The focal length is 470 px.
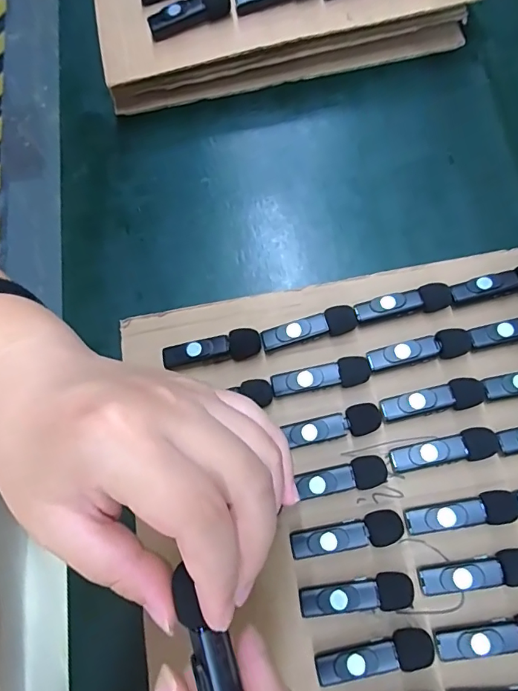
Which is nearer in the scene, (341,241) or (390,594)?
(390,594)

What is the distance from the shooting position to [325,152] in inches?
14.82

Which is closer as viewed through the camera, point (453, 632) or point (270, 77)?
point (453, 632)

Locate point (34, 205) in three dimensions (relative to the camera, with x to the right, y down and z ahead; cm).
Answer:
(-59.4, -37.4, 129.4)

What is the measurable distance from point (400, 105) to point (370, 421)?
263mm

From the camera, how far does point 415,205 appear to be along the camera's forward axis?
350mm

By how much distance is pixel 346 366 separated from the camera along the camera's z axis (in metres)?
0.30

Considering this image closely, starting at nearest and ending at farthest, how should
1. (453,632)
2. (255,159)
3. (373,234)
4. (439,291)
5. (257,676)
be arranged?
1. (257,676)
2. (453,632)
3. (439,291)
4. (373,234)
5. (255,159)

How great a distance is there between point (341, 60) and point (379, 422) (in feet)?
0.99

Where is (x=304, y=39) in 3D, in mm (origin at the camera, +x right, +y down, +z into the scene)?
(35, -234, 357)

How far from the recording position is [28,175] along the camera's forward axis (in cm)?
127.2

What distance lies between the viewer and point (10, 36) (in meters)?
1.43

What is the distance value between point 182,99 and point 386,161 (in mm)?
179

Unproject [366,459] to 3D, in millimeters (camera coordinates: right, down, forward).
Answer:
(67, 70, 284)

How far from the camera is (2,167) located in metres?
1.29

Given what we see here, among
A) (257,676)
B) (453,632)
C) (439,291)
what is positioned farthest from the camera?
(439,291)

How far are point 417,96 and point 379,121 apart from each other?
0.131ft

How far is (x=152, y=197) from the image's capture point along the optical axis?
0.38 meters

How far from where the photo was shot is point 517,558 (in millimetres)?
260

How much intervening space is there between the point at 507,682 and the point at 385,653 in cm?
6.8

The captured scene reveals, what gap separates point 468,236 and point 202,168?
0.696ft

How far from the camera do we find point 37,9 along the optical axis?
1446 mm

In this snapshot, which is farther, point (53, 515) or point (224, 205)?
point (224, 205)
